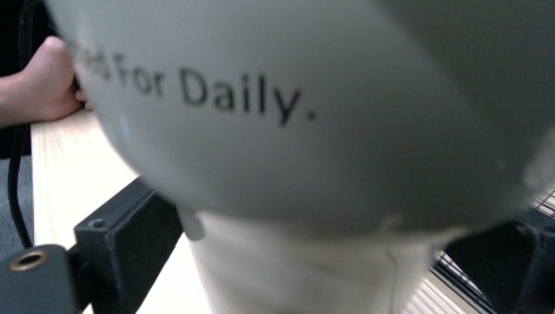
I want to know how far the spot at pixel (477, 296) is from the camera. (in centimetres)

Approx. 17.0 cm.

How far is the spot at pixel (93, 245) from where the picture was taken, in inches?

Approx. 2.4 in.

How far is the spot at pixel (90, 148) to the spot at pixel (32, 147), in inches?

Approx. 2.4 in.

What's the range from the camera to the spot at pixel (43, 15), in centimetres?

Approx. 31.3 cm.

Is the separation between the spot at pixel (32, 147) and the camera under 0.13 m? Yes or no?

No.

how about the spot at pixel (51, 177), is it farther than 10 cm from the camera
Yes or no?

Yes.

